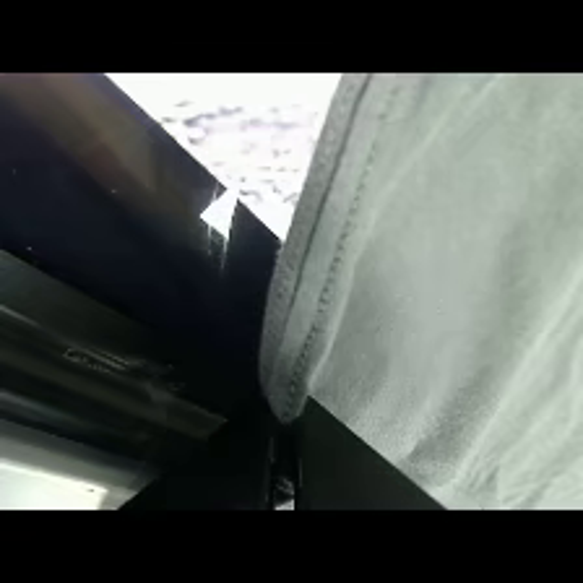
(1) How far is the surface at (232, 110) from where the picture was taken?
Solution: 10.6 cm
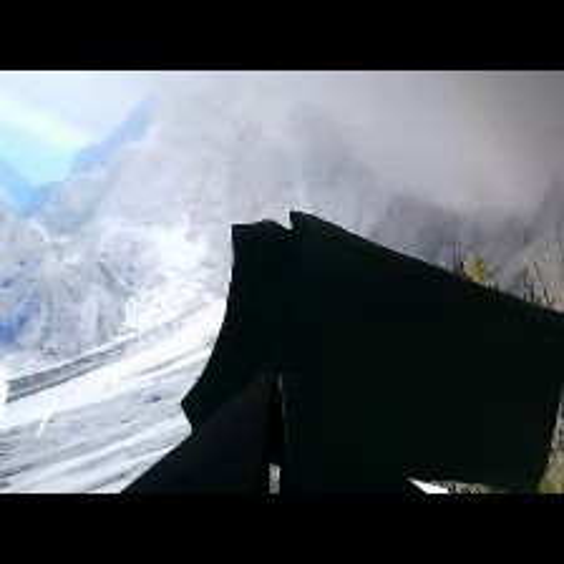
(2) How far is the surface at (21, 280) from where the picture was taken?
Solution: 43.7 cm
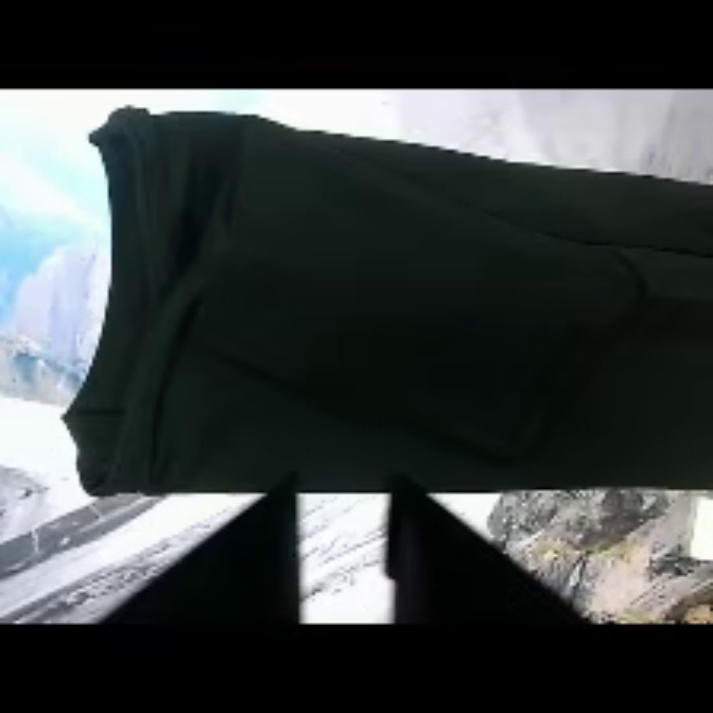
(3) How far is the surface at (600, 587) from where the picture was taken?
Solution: 42.9 cm
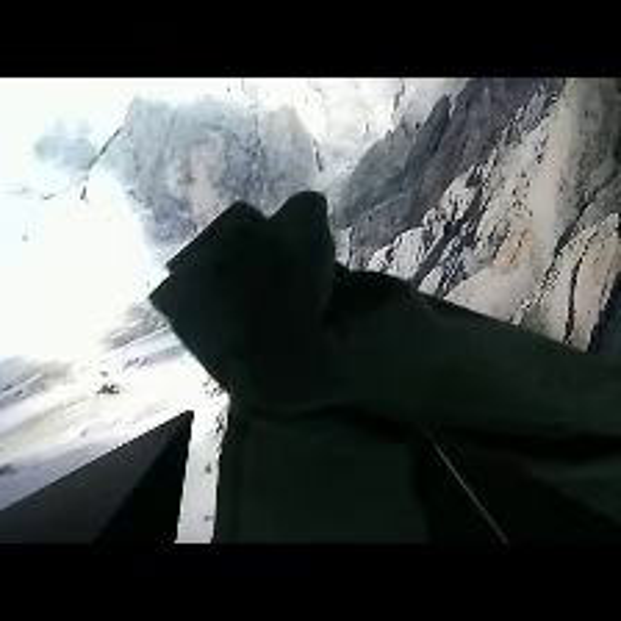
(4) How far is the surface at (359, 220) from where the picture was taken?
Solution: 41.2 cm
